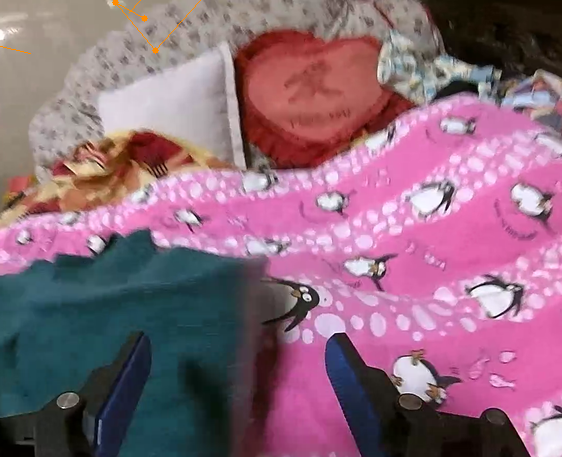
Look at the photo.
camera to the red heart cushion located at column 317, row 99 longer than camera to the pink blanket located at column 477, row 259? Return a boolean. True
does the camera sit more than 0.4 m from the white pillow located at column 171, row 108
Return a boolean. True
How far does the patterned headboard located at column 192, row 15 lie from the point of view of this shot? 0.690 m.
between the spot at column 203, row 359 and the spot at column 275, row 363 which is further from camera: The spot at column 275, row 363.
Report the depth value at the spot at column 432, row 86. 0.574 m.
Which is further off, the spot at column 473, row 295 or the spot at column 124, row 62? The spot at column 124, row 62.
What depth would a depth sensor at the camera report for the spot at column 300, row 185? 0.434 m.
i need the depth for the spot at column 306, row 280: 0.228 m.
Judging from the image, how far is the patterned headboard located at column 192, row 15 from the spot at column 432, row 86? 0.616 m.
